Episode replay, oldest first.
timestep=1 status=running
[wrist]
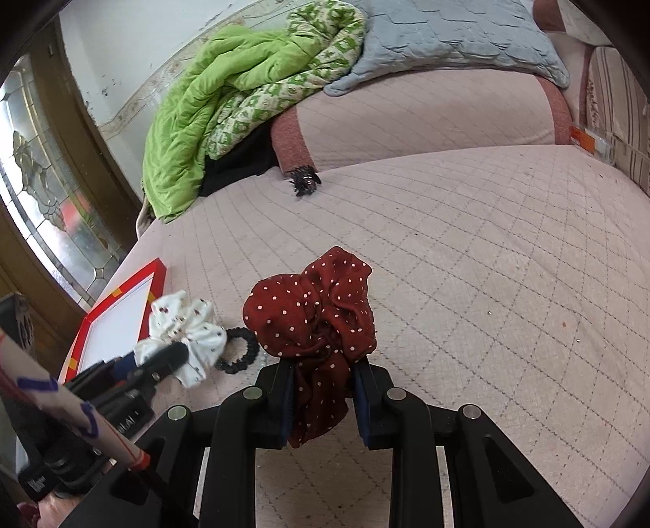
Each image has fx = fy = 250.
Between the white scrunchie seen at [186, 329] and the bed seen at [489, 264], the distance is 28.2 cm.
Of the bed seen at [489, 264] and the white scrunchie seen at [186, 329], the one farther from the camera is the bed.
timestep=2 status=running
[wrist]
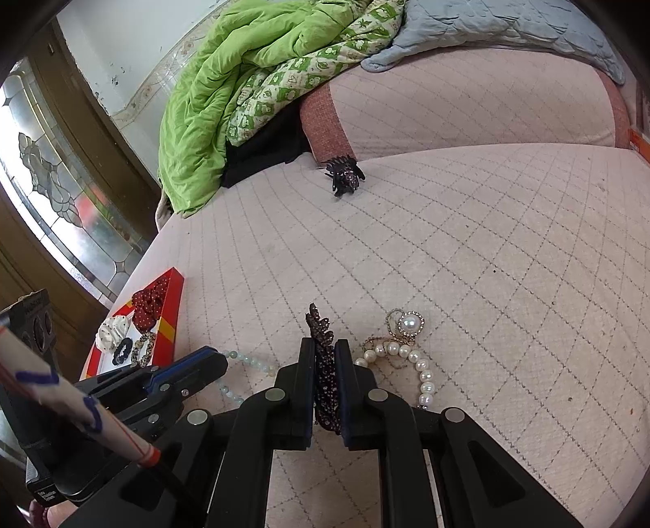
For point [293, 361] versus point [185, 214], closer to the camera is point [293, 361].
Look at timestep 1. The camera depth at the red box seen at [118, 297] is 39.6 cm.
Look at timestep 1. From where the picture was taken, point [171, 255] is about 47.0 cm away.
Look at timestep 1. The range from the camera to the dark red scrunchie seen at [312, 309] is 10.7 cm.
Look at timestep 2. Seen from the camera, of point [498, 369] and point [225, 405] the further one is point [225, 405].
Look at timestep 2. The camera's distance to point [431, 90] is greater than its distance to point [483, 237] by 12.3 cm.
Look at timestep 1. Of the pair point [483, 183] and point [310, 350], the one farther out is point [483, 183].
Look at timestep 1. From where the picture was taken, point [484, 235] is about 23.8 cm away.
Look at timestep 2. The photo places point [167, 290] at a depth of 32.0 cm.
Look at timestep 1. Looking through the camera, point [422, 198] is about 32.6 cm away.
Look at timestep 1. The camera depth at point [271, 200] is 49.0 cm.
